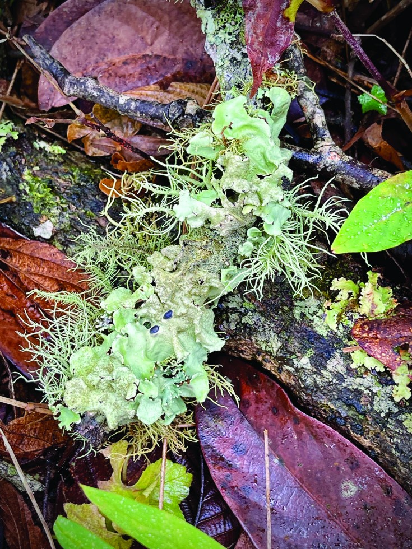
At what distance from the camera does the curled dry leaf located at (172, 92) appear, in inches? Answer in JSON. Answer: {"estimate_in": 11.6}
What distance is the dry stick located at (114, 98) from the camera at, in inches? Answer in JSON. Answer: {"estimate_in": 11.1}
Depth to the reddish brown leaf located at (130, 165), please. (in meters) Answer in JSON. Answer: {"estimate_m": 0.290}
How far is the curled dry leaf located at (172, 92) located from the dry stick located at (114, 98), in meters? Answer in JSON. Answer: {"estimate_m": 0.029}
